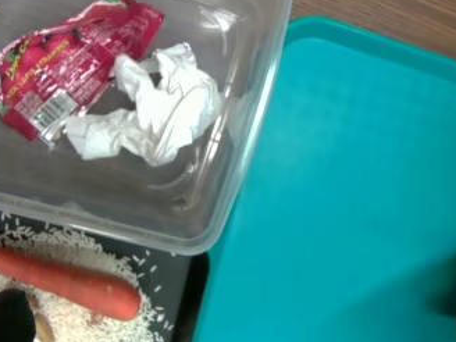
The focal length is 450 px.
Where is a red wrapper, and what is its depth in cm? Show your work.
Location: (42, 81)
Edge pixels: (42, 31), (100, 92)
Span in pixels = sqrt((100 - 42)^2 + (92 - 31)^2) = 84 px
Actual span: about 5.7 cm
Depth = focal length * actual span / span in pixels = 450 * 5.7 / 84 = 30.5 cm
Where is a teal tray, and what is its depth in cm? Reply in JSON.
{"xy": [416, 146], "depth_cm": 40.1}
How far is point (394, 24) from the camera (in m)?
0.391
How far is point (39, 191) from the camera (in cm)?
32.9
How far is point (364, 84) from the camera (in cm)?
38.8
